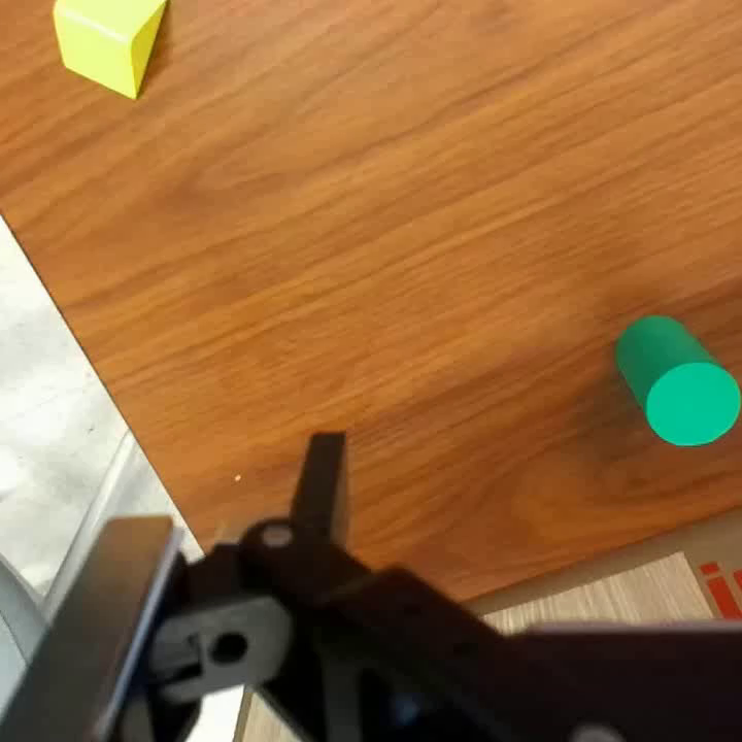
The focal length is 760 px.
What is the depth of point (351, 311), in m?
0.308
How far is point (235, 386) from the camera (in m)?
0.323
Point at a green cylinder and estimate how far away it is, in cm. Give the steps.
Position in the image: (682, 384)
Opposite edges: (644, 412), (706, 351)
Apparent size = sqrt((706 - 644)**2 + (412 - 351)**2) = 87 px
Real size ~ 2.9 cm
Distance = focal length * real size / apparent size = 760 * 2.9 / 87 = 25.3 cm
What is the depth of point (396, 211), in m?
0.294
